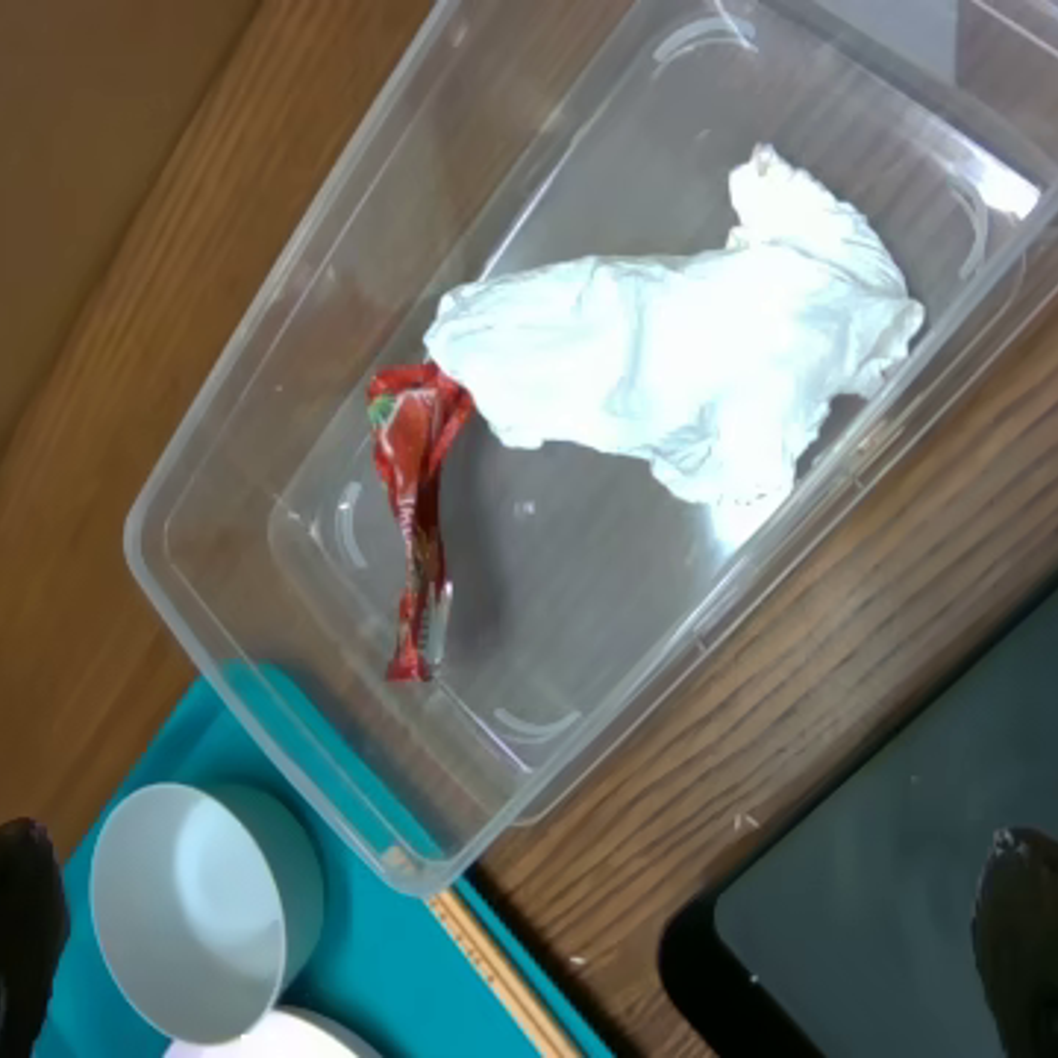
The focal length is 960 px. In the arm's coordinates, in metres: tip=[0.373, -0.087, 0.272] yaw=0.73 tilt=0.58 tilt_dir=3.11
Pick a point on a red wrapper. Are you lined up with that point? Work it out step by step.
Red wrapper: at (415, 398)
Spot straight below the gripper: (847, 591)
Gap right in the picture ≈ -0.171 m
Gap up in the picture ≈ 0.075 m
Picture right, in the arm's axes = (cos(yaw), sin(yaw)) = (cos(0.73), sin(0.73)) = (0.745, 0.667)
Picture up, in the arm's axes = (-sin(yaw), cos(yaw)) = (-0.667, 0.745)
Move = gap right × picture right + gap up × picture up = -0.171 × (0.745, 0.667) + 0.075 × (-0.667, 0.745) = (-0.177, -0.058) m
New position = tip + move = (0.373, -0.087) + (-0.177, -0.058) = (0.196, -0.145) m
Distance to move = √((-0.177)² + (-0.058)²) = 0.186 m
Lined up (within 0.02 m)? 0.186 ≥ 0.02, so no
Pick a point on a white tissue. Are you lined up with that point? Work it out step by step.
White tissue: at (671, 362)
Spot straight below the gripper: (847, 591)
Gap right in the picture ≈ -0.057 m
Gap up in the picture ≈ 0.082 m
Picture right, in the arm's axes = (cos(yaw), sin(yaw)) = (cos(0.73), sin(0.73)) = (0.745, 0.667)
Picture up, in the arm's axes = (-sin(yaw), cos(yaw)) = (-0.667, 0.745)
Move = gap right × picture right + gap up × picture up = -0.057 × (0.745, 0.667) + 0.082 × (-0.667, 0.745) = (-0.097, 0.023) m
New position = tip + move = (0.373, -0.087) + (-0.097, 0.023) = (0.276, -0.064) m
Distance to move = √((-0.097)² + 0.023²) = 0.100 m
Lined up (within 0.02 m)? 0.100 ≥ 0.02, so no
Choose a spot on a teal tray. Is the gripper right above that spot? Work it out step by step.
Teal tray: at (389, 980)
Spot straight below the gripper: (847, 591)
Gap right in the picture ≈ -0.200 m
Gap up in the picture ≈ -0.192 m
Picture right, in the arm's axes = (cos(yaw), sin(yaw)) = (cos(0.73), sin(0.73)) = (0.745, 0.667)
Picture up, in the arm's axes = (-sin(yaw), cos(yaw)) = (-0.667, 0.745)
Move = gap right × picture right + gap up × picture up = -0.200 × (0.745, 0.667) + (-0.192) × (-0.667, 0.745) = (-0.021, -0.276) m
New position = tip + move = (0.373, -0.087) + (-0.021, -0.276) = (0.352, -0.363) m
Distance to move = √((-0.021)² + (-0.276)²) = 0.277 m
Lined up (within 0.02 m)? 0.277 ≥ 0.02, so no
